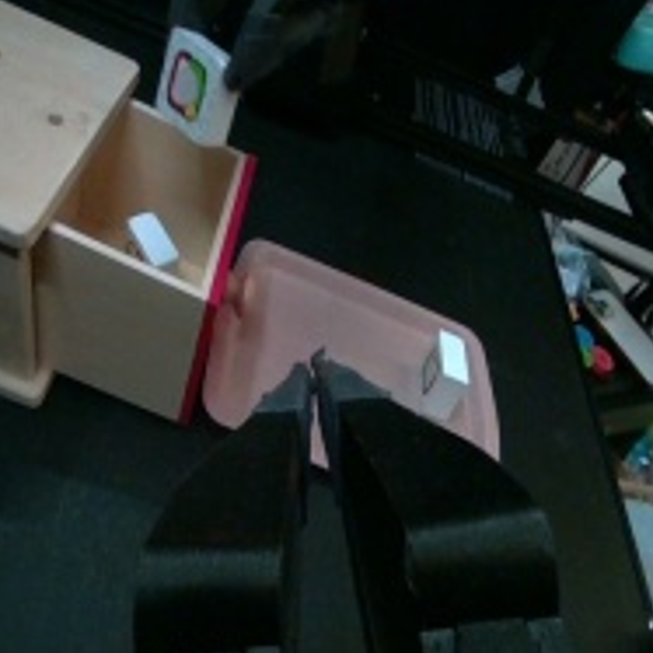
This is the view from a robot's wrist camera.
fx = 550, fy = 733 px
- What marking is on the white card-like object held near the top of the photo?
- A multicoloured rounded outline
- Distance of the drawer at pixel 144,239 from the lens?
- About 38.0 cm
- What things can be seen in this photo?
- There is a wooden box with an open drawer, a pink tray, two small white blocks, a white object with a coloured outline, a black gripper, and some clutter off to the right.
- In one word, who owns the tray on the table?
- Can't tell; a photo doesn't show who owns it.
